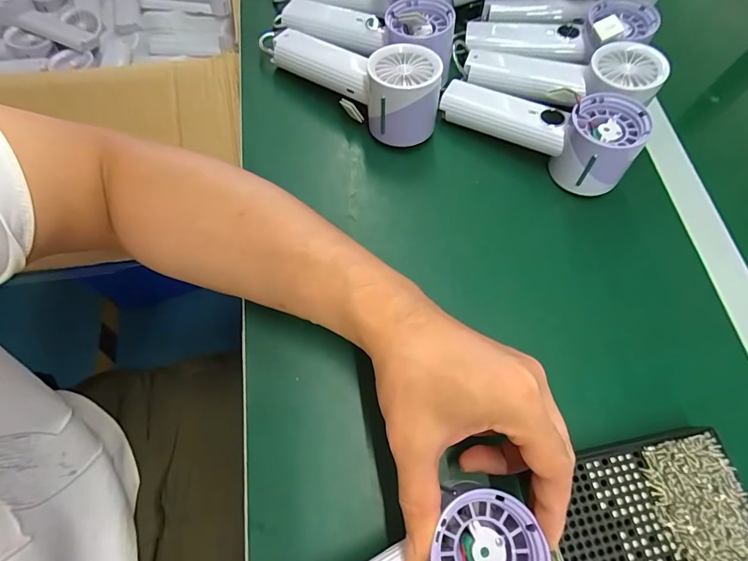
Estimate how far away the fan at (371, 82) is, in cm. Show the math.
Edge pixels: (258, 46), (442, 69)
True size ≈ 16.9 cm
Apparent size = sqrt((442 - 258)^2 + (69 - 46)^2) = 185 px
Focal length ≈ 390 px
Depth = focal length * true size / apparent size = 390 * 16.9 / 185 = 35.6 cm
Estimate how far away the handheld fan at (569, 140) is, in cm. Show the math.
Edge pixels: (439, 110), (652, 128)
True size ≈ 19.1 cm
Apparent size = sqrt((652 - 439)^2 + (128 - 110)^2) = 214 px
Depth = focal length * true size / apparent size = 390 * 19.1 / 214 = 34.8 cm
